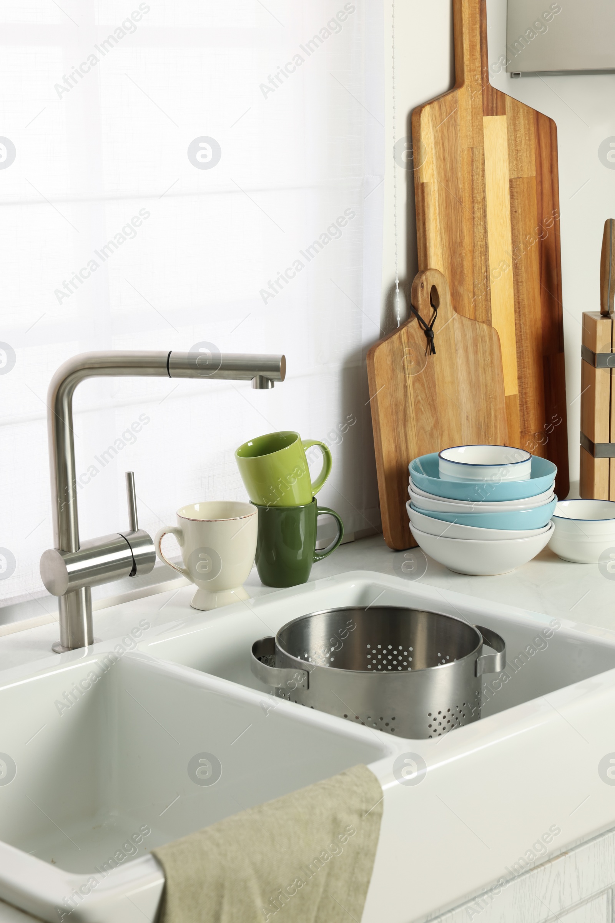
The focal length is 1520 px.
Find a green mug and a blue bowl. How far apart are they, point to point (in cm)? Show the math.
Green mug: at (280, 469), depth ≈ 172.3 cm
Blue bowl: at (477, 487), depth ≈ 178.5 cm
Offset in the image plane ≈ 23.1 cm
Depth offset = 178.5 − 172.3 = 6.2 cm
Distance = √(offset in the image plane² + depth offset²) = √(23.1² + 6.2²) = 23.9 cm
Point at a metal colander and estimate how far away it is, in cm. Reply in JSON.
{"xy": [383, 666], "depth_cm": 163.4}
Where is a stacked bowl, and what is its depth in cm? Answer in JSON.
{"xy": [481, 507], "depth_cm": 177.5}
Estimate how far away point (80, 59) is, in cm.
161.8
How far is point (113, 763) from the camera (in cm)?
149.9
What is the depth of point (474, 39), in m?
1.969
